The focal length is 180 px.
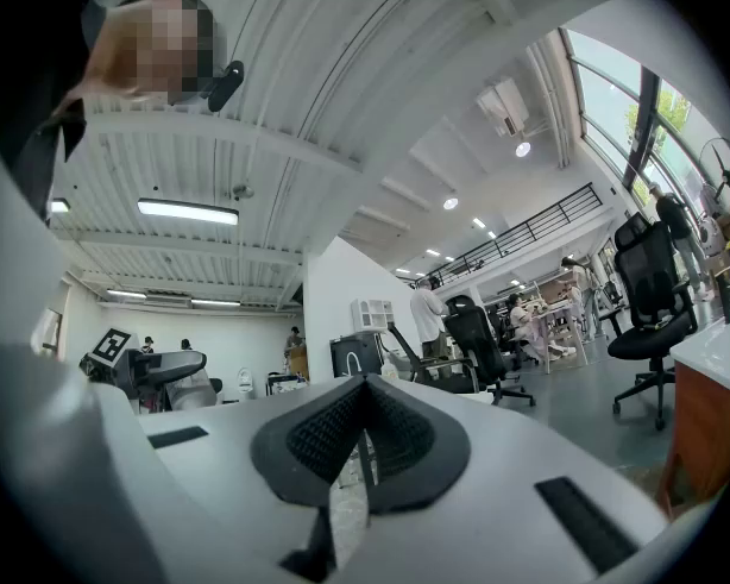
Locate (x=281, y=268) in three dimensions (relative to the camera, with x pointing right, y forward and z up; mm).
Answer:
(-1707, 3469, 482)

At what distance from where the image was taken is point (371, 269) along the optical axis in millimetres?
4529

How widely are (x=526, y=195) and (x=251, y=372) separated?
9.876 m

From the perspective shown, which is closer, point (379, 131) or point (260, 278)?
point (379, 131)

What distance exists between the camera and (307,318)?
2453 millimetres

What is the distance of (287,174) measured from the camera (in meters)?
1.585

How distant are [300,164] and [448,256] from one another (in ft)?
25.614

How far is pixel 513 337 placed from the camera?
239.0 centimetres

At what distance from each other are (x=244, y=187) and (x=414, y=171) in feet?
18.805

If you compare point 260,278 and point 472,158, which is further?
point 472,158

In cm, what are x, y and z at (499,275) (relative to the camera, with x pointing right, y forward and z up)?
(445.0, 509.1, 54.5)

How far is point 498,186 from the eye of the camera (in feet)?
15.579

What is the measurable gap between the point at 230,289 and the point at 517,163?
9161 mm

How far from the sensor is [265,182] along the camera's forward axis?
63.37 inches

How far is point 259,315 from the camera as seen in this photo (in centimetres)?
491.4

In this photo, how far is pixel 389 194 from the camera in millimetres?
6134

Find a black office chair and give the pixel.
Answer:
(647, 288)

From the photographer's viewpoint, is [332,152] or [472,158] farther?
[472,158]
